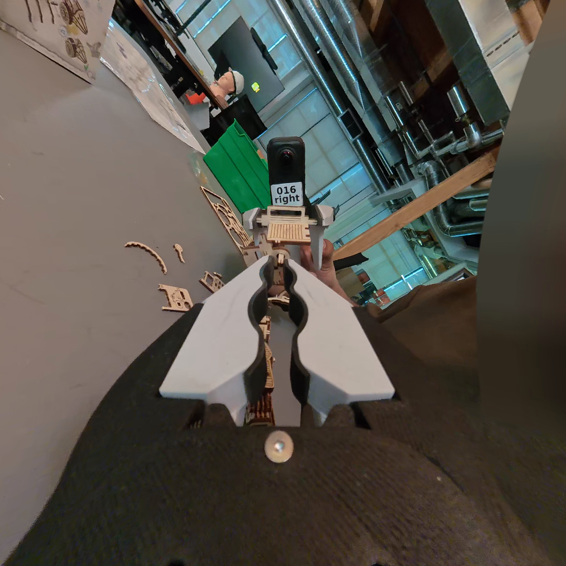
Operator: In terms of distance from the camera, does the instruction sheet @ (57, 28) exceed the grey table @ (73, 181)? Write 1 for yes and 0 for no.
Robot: 1
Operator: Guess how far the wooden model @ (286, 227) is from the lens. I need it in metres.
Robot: 0.160 m
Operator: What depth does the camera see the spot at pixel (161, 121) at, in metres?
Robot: 0.406 m
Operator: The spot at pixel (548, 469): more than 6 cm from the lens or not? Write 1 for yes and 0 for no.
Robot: 1
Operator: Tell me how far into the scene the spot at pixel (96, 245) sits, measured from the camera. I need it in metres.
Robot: 0.156 m
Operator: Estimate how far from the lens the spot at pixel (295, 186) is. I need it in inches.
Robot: 11.9 in
